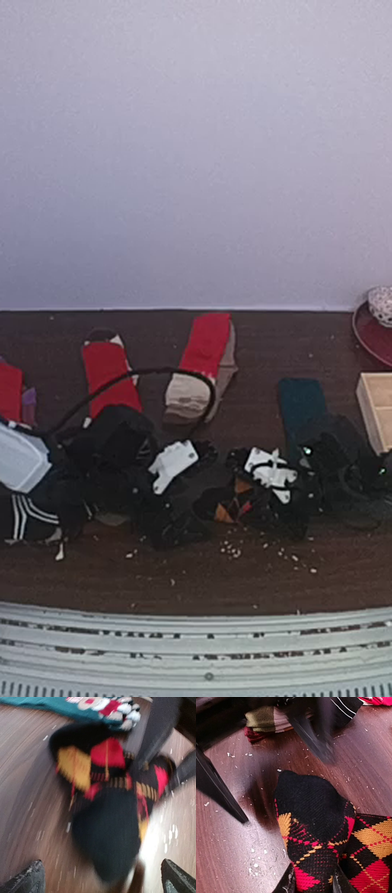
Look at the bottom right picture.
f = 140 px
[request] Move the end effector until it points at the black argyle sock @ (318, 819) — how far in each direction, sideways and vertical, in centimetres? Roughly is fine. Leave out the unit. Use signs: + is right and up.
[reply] [+0, +4]
